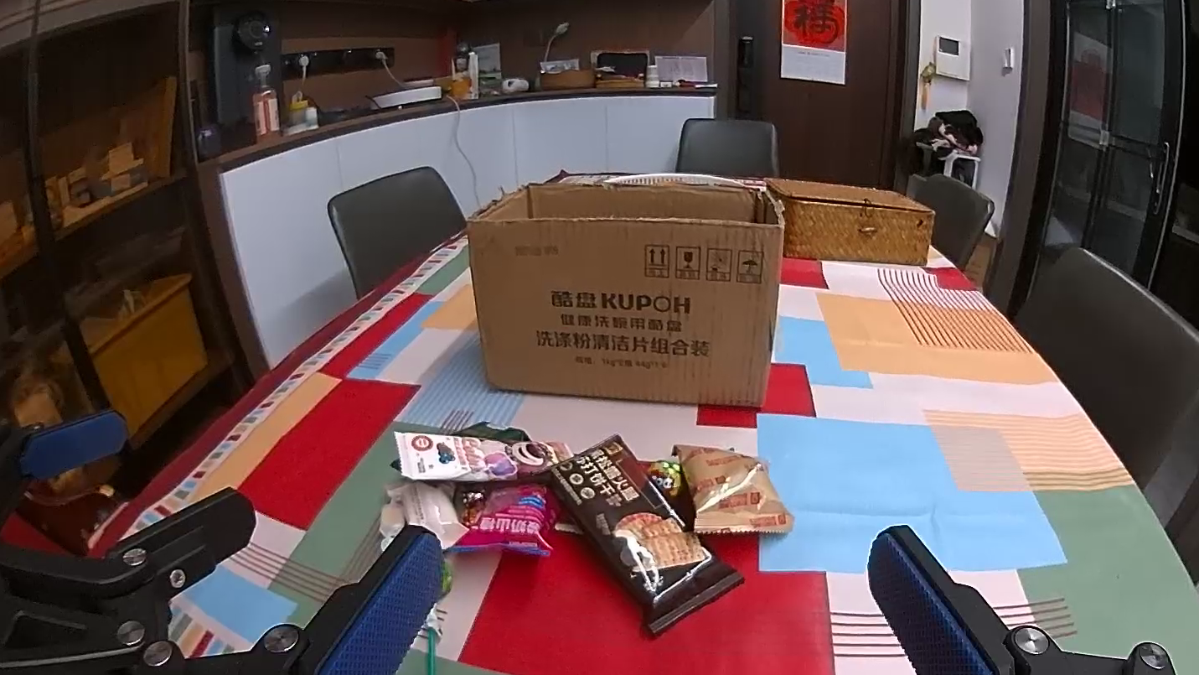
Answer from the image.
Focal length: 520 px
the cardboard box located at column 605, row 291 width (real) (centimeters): 23
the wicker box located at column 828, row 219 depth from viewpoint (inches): 28
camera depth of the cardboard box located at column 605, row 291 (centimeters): 37
